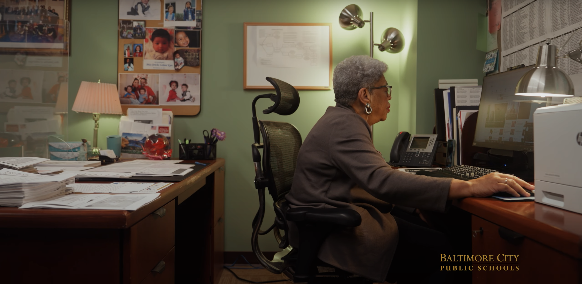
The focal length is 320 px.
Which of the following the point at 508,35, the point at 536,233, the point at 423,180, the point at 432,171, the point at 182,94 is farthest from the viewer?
the point at 182,94

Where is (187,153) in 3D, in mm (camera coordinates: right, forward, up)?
(-692, 2160, -75)

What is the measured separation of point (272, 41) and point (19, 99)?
5.27 ft

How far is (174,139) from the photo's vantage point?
2.48 meters

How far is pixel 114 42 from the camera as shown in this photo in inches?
97.2

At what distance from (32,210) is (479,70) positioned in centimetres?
242

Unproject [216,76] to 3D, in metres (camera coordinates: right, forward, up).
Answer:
(-0.57, 2.48, 0.51)

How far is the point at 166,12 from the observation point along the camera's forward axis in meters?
2.45

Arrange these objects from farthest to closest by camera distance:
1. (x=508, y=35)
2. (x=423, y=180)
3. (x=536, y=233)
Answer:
(x=508, y=35)
(x=423, y=180)
(x=536, y=233)

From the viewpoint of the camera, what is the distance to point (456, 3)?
86.3 inches

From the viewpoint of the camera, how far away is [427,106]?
2.20m

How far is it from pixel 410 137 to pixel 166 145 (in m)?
1.63

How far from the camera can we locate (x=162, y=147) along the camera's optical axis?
7.04 ft

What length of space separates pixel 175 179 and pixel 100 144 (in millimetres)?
1588

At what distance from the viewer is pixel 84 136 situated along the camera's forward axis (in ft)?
8.05

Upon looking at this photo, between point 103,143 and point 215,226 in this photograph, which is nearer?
point 215,226

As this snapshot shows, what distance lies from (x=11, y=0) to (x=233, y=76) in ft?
4.96

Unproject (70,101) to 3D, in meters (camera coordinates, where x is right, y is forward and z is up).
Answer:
(-1.68, 2.47, 0.31)

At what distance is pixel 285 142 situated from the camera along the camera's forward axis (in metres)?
1.49

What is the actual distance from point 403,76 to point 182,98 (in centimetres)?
169

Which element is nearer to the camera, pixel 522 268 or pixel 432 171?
pixel 522 268

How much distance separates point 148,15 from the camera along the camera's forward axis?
245 centimetres

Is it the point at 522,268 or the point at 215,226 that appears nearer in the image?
the point at 522,268
